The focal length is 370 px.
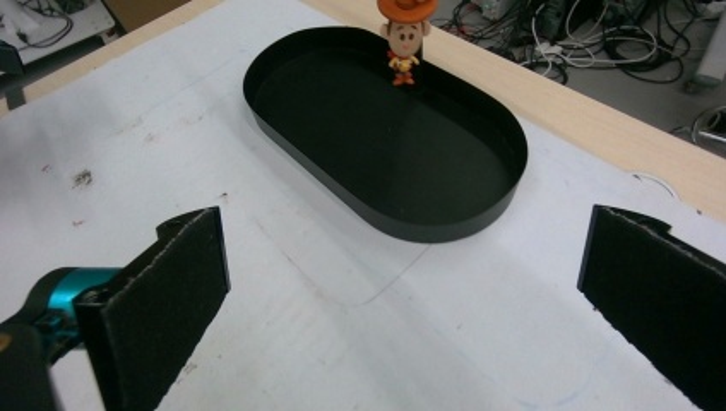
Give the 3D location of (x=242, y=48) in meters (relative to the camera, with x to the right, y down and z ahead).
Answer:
(-0.148, -0.193, 0.457)

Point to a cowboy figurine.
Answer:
(404,40)

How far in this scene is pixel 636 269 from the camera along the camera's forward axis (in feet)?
0.24

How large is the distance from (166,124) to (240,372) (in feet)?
0.91

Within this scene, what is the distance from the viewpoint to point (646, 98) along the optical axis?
1.18 m

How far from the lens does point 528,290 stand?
260 millimetres

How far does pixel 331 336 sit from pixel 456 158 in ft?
0.59

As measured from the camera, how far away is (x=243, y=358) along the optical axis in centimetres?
25.4

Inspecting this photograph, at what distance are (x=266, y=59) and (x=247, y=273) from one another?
0.789 feet

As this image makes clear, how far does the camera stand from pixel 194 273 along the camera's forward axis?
7.8 centimetres

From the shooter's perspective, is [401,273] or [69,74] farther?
[69,74]

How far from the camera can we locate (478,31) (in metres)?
1.45

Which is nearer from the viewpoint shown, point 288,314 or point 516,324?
point 516,324

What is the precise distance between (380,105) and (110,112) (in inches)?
12.14

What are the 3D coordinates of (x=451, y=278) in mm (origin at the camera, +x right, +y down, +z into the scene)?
(64, 53, 270)

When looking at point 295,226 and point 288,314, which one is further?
point 295,226

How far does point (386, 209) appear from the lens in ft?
1.00

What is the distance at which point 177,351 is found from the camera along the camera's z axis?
0.07 m
